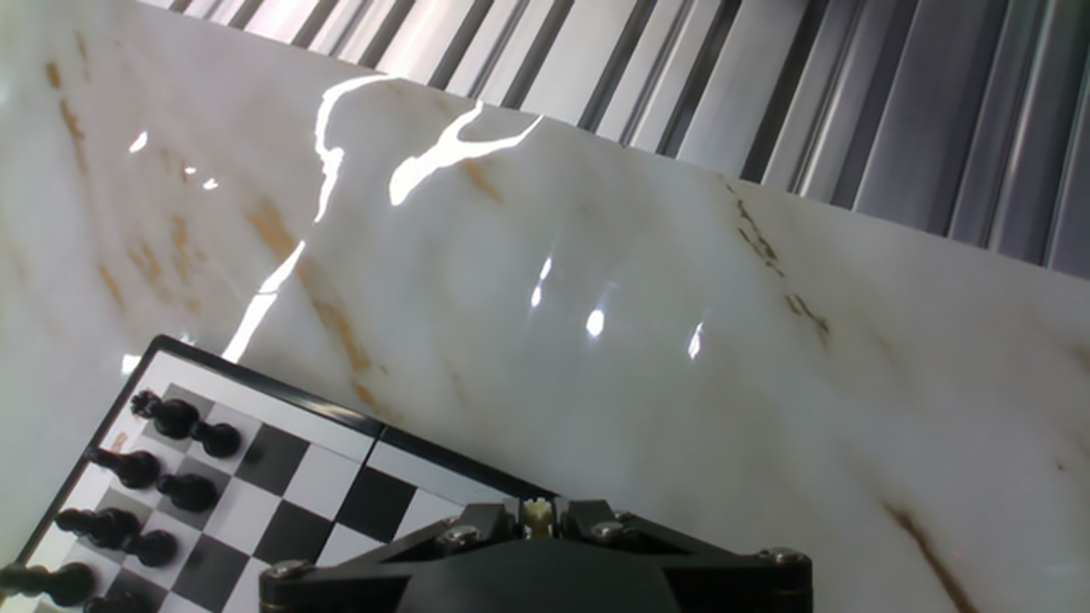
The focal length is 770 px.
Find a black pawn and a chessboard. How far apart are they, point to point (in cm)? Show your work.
Black pawn: at (191, 491), depth ≈ 28.6 cm
Chessboard: at (331, 484), depth ≈ 28.9 cm
Offset in the image plane ≈ 5.1 cm
Depth offset = 28.9 − 28.6 = 0.3 cm
Total distance = √(offset in the image plane² + depth offset²) = √(5.1² + 0.3²) = 5.1 cm
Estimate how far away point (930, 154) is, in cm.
33.8
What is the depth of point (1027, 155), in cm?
33.3
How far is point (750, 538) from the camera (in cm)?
28.3
